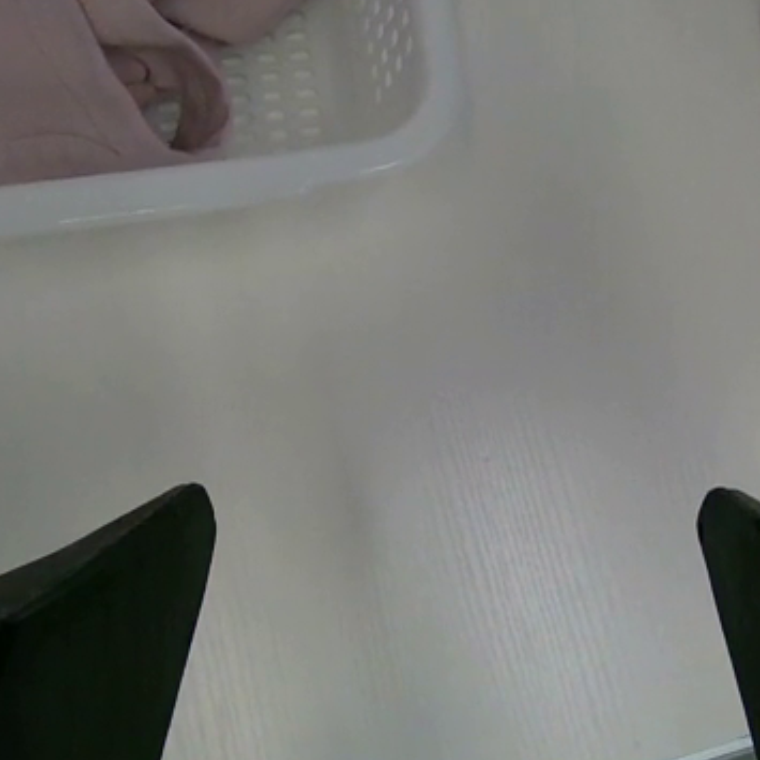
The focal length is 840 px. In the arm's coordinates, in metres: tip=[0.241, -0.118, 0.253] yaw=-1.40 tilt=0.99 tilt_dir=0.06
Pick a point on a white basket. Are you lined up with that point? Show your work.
White basket: at (350, 93)
Where the gripper would land if it went straight down: (383, 501)
Gap right in the picture: about -0.021 m
Gap up in the picture: about 0.191 m
Picture right, in the arm's axes = (cos(yaw), sin(yaw)) = (cos(-1.40), sin(-1.40)) = (0.170, -0.985)
Picture up, in the arm's axes = (-sin(yaw), cos(yaw)) = (0.985, 0.170)
Move = gap right * picture right + gap up * picture up = -0.021 * (0.170, -0.985) + 0.191 * (0.985, 0.170) = (0.185, 0.053) m
Target = tip + move = (0.241, -0.118) + (0.185, 0.053) = (0.426, -0.065) m
Distance to move = sqrt(0.185^2 + 0.053^2) = 0.192 m
Lined up (within 0.02 m)? 0.192 >= 0.02, so no
